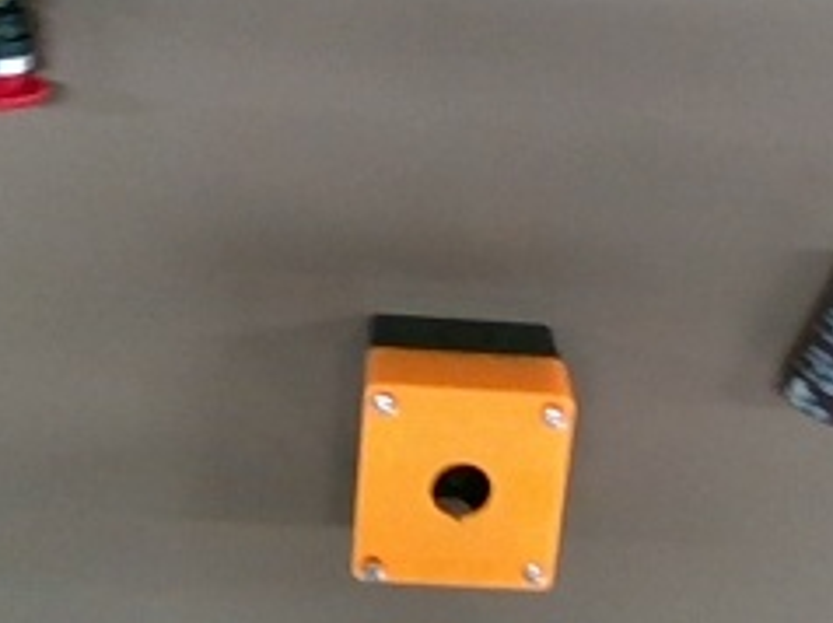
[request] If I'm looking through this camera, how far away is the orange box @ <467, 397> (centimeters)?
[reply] 46.6
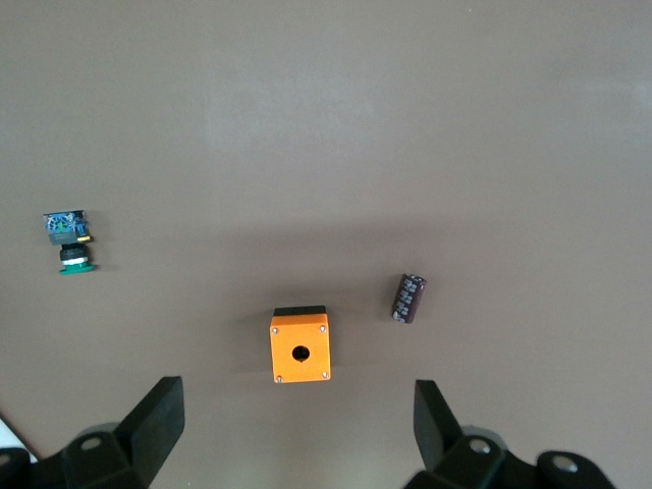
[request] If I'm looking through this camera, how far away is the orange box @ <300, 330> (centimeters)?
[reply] 48.6
